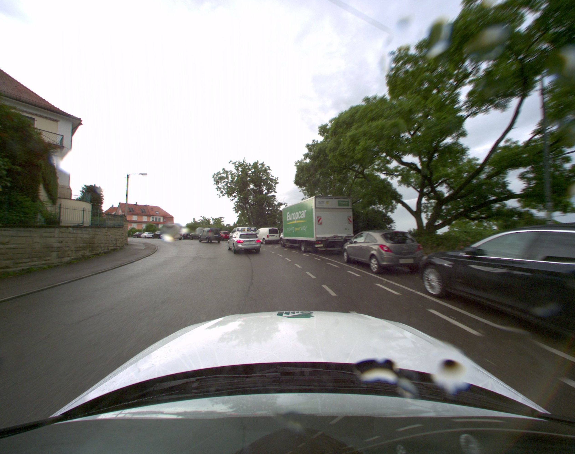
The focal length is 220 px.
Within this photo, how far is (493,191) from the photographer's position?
1152 cm

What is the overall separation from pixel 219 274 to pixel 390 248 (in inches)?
234

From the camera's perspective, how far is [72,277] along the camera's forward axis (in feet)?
26.9

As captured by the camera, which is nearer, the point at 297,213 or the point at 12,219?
the point at 12,219

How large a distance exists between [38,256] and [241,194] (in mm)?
24237

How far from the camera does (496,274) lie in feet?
11.1

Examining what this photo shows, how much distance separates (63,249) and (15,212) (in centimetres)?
232

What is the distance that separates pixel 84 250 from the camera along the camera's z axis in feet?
40.2

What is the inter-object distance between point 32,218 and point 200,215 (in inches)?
1654

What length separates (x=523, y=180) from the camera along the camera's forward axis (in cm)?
977

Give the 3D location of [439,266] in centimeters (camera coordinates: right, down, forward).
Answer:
(325, 83, 467)

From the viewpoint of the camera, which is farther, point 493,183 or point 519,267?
point 493,183

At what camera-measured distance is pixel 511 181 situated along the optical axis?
12.3m

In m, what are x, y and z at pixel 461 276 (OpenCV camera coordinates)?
(3.26, 0.91, 4.08)

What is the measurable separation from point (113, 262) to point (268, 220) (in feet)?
77.2

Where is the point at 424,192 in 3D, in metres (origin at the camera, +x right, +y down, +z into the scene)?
(9.15, -2.25, 14.57)

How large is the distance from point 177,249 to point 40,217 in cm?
960

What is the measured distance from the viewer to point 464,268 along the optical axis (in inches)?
159

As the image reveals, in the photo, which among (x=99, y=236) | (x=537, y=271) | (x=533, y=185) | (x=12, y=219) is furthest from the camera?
(x=99, y=236)

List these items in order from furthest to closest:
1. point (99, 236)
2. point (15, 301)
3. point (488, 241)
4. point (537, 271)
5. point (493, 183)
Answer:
point (99, 236), point (493, 183), point (15, 301), point (488, 241), point (537, 271)

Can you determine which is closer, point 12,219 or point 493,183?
point 12,219

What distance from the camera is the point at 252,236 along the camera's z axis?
563 inches

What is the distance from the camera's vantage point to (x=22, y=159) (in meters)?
8.56
